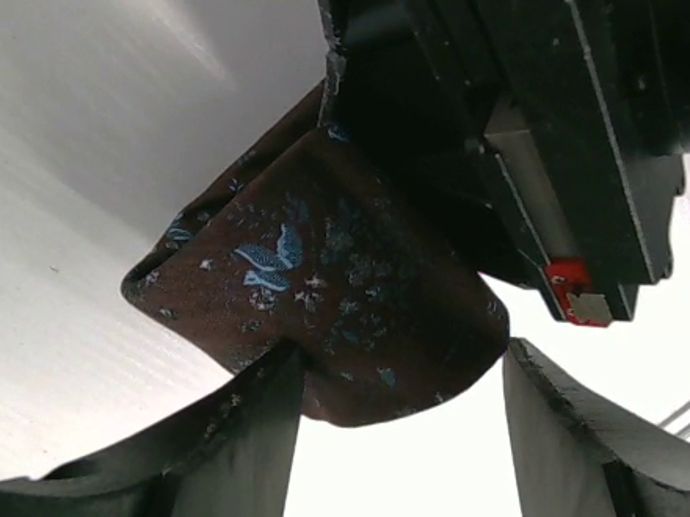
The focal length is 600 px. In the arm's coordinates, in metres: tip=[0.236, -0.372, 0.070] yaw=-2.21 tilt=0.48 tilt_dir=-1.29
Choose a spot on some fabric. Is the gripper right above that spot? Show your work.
Fabric: at (300, 251)
Where the gripper would land: (401, 352)
Offset right in the picture ≈ -0.022 m
Offset up in the picture ≈ 0.033 m
Picture right, in the arm's axes = (cos(yaw), sin(yaw)) = (cos(-2.21), sin(-2.21)) = (-0.597, -0.803)
Picture up, in the arm's axes = (-sin(yaw), cos(yaw)) = (0.803, -0.597)
Move = offset right * picture right + offset up * picture up = -0.022 * (-0.597, -0.803) + 0.033 * (0.803, -0.597) = (0.040, -0.002) m
Goal = tip + move = (0.236, -0.372) + (0.040, -0.002) = (0.276, -0.374) m
Distance to move = sqrt(0.040^2 + (-0.002)^2) = 0.040 m
Lined up (within 0.02 m)? 0.040 >= 0.02, so no
